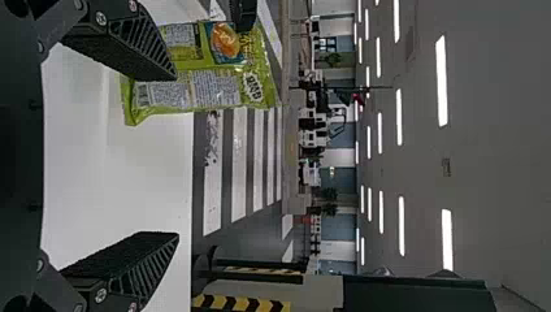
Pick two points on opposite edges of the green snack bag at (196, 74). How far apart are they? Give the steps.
Actual span ≈ 13.3 cm
Endpoints: (190, 23), (201, 111)
Apparent span = √((201 - 190)² + (111 - 23)²) = 89 px
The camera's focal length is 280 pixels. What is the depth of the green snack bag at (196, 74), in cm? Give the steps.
Distance = focal length × actual span / apparent span = 280 × 13.3 / 89 = 41.8 cm
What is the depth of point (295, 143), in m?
7.731
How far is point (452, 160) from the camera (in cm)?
365.4
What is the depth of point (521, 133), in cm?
235.3
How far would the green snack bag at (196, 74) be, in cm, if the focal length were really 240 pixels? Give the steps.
Distance = focal length × actual span / apparent span = 240 × 13.3 / 89 = 35.9 cm
